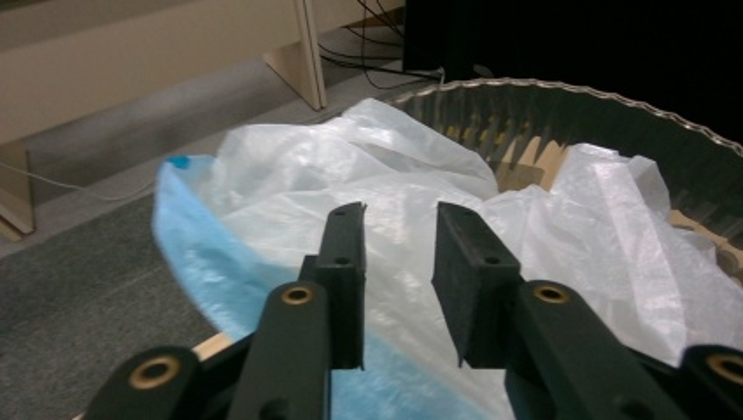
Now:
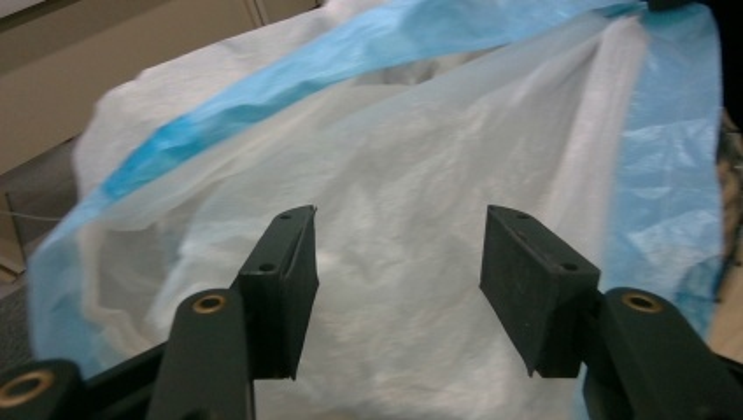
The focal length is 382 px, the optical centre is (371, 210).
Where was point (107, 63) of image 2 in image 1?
[152, 44]
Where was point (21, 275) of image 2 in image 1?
[29, 236]
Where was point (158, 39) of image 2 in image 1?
[205, 28]
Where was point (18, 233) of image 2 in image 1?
[31, 194]
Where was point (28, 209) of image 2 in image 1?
[46, 171]
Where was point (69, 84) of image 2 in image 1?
[111, 59]
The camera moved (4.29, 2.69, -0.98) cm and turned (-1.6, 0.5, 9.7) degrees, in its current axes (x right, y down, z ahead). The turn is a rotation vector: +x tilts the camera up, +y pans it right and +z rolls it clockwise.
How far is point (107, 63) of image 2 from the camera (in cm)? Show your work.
Same point in image 1: (152, 44)
Lens distortion: small
With the camera's turn undone = (152, 44) rotated by (1.6, -0.5, -9.7) degrees = (119, 71)
Shift in x = 119 − 107 = 12 px
Pixels from centre = 119 − 371 = -252 px
Depth = (focal length × move right − pixels from centre × move ahead) / shift = (382 × 4.29 − (-252) × (-0.98)) / 12 = (1638.78 − 246.96) / 12 = 1391.82 / 12 = 116.0 cm
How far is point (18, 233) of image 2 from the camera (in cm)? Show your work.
Same point in image 1: (31, 194)
Lens distortion: small
With the camera's turn undone = (31, 194) rotated by (1.6, -0.5, -9.7) degrees = (26, 241)
Shift in x = 26 − 18 = 8 px, too small to triangulate
Depth ≈ 142.7 cm
